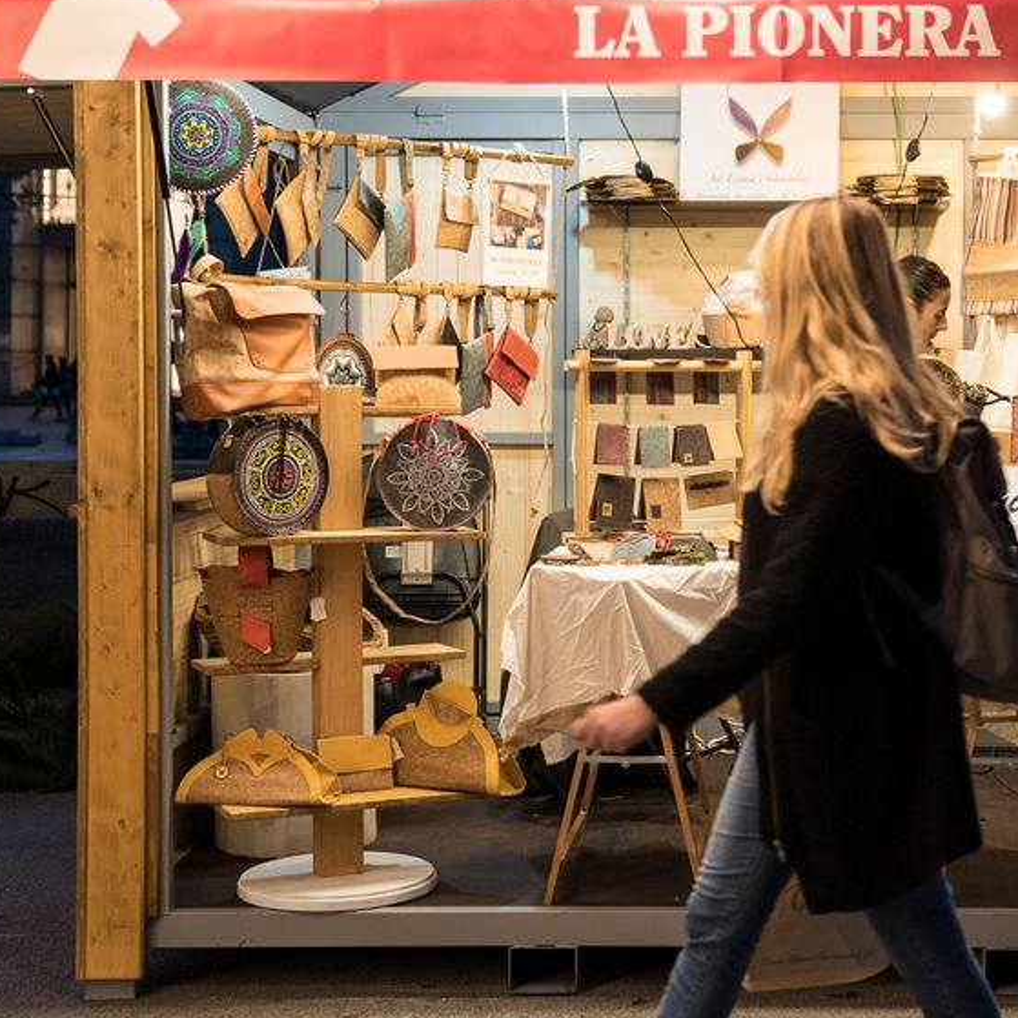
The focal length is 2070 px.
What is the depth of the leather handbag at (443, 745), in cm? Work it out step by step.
Edges: (394, 773), (522, 774)
Physical span ≈ 29.7 cm
Apparent span = sqrt((522 - 394)^2 + (774 - 773)^2) = 128 px
Depth = focal length * physical span / apparent span = 2070 * 29.7 / 128 = 480.3 cm
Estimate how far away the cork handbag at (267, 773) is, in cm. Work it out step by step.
Edges: (179, 781), (338, 781)
Physical span ≈ 35.4 cm
Apparent span = 338 - 179 = 159 px
Depth = focal length * physical span / apparent span = 2070 * 35.4 / 159 = 460.9 cm
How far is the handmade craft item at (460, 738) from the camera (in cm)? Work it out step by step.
Edges: (395, 780), (525, 781)
Physical span ≈ 30.1 cm
Apparent span = sqrt((525 - 395)^2 + (781 - 780)^2) = 130 px
Depth = focal length * physical span / apparent span = 2070 * 30.1 / 130 = 479.3 cm
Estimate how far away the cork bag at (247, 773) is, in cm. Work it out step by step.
Edges: (177, 787), (339, 787)
Physical span ≈ 36.4 cm
Apparent span = 339 - 177 = 162 px
Depth = focal length * physical span / apparent span = 2070 * 36.4 / 162 = 465.1 cm
